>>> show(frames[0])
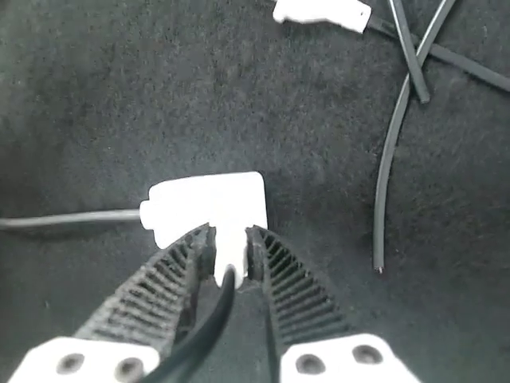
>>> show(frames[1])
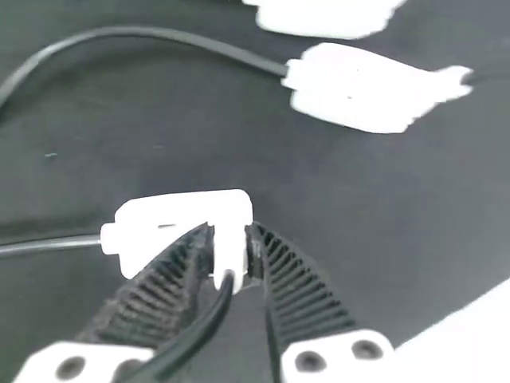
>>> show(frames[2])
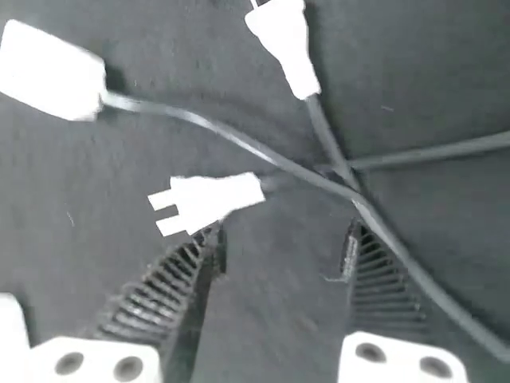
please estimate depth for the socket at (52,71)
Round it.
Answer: The depth is 17 centimetres.
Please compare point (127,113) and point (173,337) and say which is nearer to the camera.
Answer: The closer one is point (173,337).
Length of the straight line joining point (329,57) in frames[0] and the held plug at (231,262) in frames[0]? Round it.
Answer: It's about 10 centimetres.
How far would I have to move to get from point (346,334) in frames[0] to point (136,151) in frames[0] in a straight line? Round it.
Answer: They're about 13 centimetres apart.
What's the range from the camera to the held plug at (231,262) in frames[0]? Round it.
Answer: Estimated at 12 centimetres.
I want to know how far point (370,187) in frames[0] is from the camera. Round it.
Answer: Somewhere near 16 centimetres.
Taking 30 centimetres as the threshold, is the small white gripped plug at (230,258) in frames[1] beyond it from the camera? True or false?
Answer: False
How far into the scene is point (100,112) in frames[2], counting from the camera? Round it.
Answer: 19 centimetres or so.
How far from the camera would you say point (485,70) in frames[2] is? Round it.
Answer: About 13 centimetres from the camera.
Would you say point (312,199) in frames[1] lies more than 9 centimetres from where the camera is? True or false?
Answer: True
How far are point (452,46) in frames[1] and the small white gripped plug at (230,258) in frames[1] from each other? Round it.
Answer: approx 18 centimetres
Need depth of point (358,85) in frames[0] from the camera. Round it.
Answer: Somewhere near 15 centimetres.
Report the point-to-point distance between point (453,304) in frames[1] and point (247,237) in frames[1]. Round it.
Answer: The distance is about 19 centimetres.
